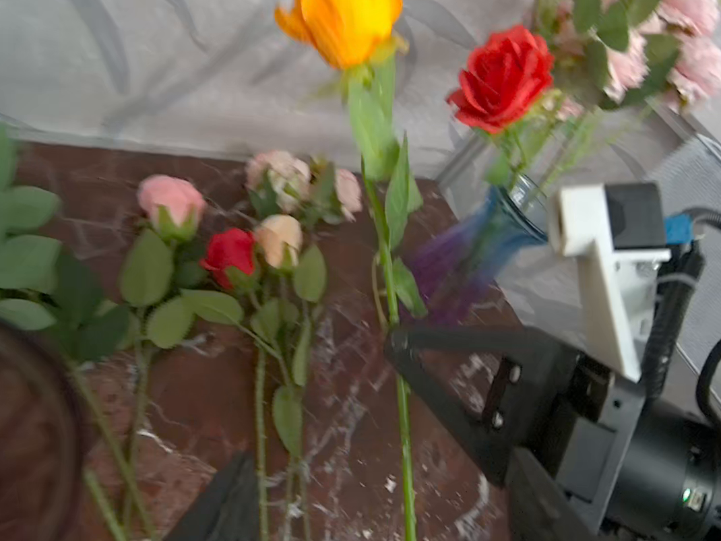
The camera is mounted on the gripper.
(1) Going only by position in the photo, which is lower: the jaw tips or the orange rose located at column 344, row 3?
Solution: the jaw tips
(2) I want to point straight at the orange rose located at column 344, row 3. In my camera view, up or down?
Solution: up
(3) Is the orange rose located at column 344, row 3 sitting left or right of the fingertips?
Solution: left
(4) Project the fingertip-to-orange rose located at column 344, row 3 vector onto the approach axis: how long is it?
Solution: ~19.6 cm
